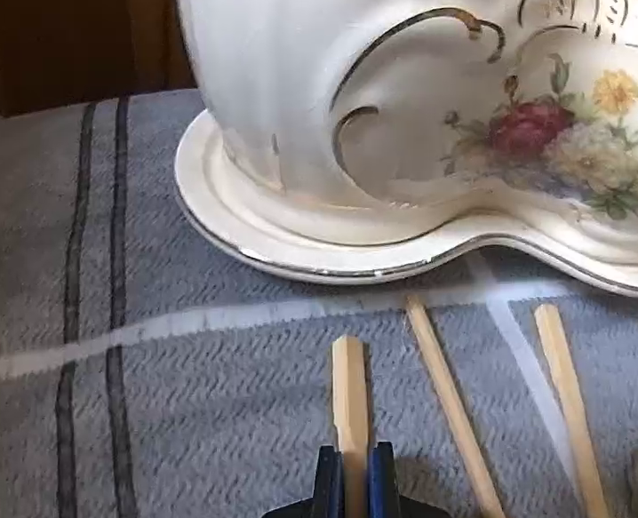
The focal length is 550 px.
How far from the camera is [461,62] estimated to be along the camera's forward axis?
3.84 inches

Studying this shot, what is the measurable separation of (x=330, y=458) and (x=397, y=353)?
4.6 cm

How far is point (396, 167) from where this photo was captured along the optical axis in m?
0.122

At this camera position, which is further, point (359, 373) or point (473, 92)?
point (359, 373)

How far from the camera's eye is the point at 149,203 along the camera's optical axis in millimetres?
181

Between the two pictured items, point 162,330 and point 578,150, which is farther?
point 162,330

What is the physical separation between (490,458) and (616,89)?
0.097 metres

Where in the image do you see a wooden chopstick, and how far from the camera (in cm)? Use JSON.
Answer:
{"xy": [352, 394], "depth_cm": 13.8}

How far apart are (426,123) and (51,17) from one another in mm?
341

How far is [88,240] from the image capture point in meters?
0.169

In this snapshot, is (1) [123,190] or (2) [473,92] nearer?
(2) [473,92]

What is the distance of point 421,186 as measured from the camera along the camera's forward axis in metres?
0.131

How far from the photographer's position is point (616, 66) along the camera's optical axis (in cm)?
10.4

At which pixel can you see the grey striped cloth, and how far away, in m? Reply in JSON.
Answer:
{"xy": [3, 314], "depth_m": 0.148}

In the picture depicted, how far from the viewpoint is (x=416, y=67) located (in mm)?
98

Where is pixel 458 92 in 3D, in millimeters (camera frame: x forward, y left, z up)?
(104, -27, 34)

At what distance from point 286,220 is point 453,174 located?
0.045m

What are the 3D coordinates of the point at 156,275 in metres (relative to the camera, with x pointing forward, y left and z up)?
(0.161, 0.049, -0.004)

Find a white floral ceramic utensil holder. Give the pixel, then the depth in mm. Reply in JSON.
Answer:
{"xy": [448, 11], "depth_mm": 89}

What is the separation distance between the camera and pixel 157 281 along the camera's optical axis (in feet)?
0.524
